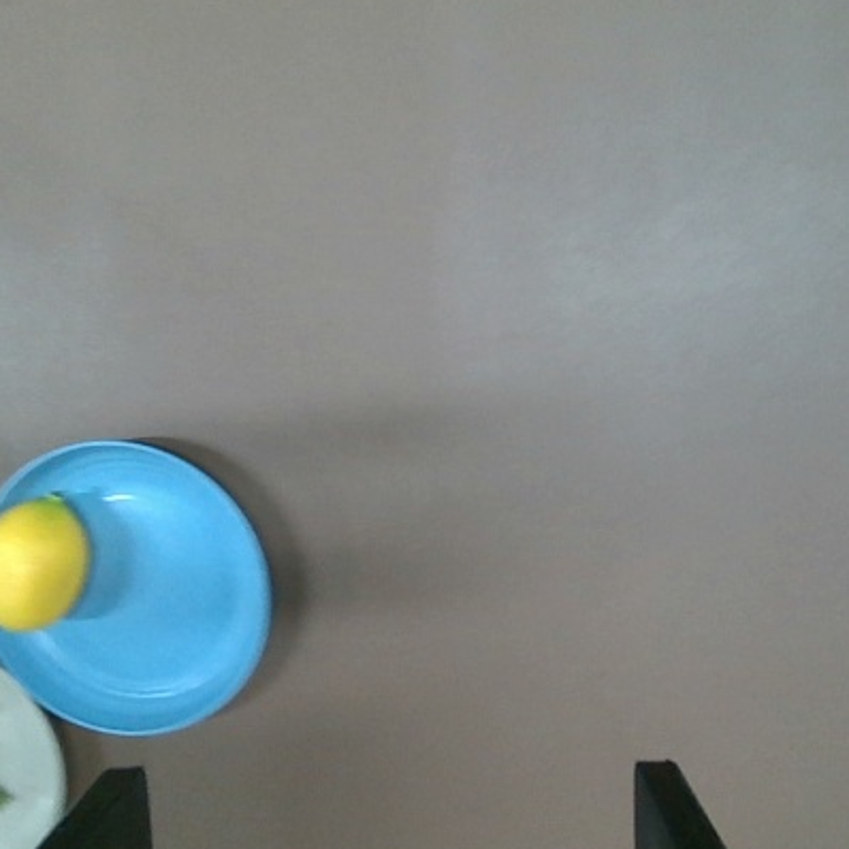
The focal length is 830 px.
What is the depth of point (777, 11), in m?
0.47
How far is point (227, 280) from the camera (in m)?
0.52
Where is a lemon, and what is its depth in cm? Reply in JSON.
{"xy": [28, 566], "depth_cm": 49.7}
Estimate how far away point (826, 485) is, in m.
0.51
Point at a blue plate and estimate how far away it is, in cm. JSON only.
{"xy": [161, 641], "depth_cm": 55.0}
